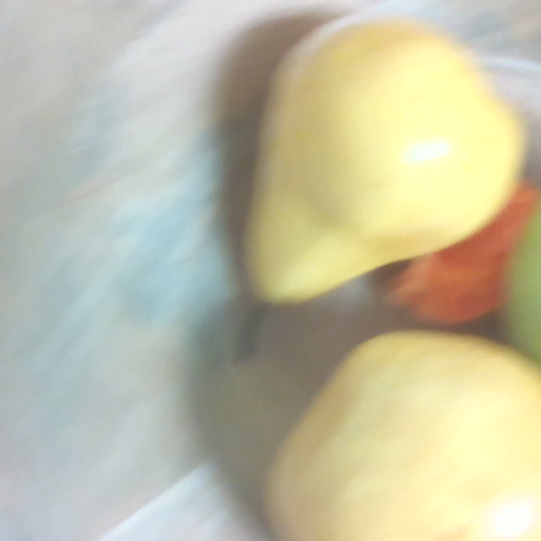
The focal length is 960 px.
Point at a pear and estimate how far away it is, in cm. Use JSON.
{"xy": [379, 157], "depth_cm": 24.8}
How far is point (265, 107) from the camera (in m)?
0.29
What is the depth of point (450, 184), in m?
0.25
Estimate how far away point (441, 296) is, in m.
0.29
